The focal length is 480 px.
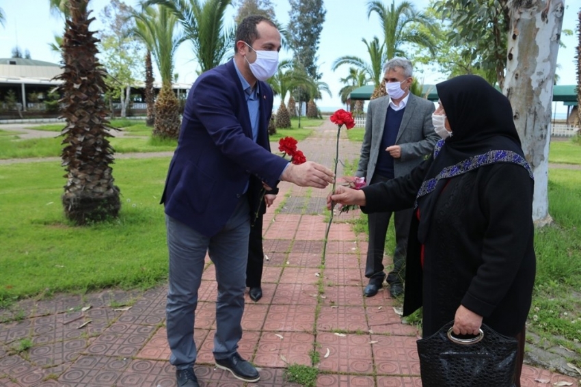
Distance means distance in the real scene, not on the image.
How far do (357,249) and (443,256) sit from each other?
3.48 meters

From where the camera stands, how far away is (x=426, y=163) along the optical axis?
8.54 ft

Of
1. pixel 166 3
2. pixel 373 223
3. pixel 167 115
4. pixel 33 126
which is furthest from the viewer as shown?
pixel 33 126

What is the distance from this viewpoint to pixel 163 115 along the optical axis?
17844mm

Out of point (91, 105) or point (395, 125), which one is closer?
point (395, 125)

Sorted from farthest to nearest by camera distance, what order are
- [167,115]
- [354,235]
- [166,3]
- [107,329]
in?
[167,115], [166,3], [354,235], [107,329]

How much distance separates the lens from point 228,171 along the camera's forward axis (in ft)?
8.46

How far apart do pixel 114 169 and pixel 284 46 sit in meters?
8.19

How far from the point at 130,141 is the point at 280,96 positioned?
11807 millimetres

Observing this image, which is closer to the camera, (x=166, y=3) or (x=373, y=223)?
(x=373, y=223)

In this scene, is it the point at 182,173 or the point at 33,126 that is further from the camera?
the point at 33,126

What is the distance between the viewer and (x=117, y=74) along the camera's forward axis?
115 feet

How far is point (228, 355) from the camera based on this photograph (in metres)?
2.96

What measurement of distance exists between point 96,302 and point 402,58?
335 cm

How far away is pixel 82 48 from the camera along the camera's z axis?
6.21 metres

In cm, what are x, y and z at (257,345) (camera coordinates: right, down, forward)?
(-23, 107, 336)

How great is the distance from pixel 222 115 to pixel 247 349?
1.72 metres

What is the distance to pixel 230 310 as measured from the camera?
2.95 meters

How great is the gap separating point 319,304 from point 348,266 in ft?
3.42

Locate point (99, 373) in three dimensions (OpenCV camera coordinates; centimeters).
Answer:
(-120, 113, 299)

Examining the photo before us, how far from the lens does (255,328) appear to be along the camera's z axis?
361 centimetres

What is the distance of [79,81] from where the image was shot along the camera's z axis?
6152 mm

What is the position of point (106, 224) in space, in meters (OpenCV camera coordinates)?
(-2.40, 0.41, 6.23)
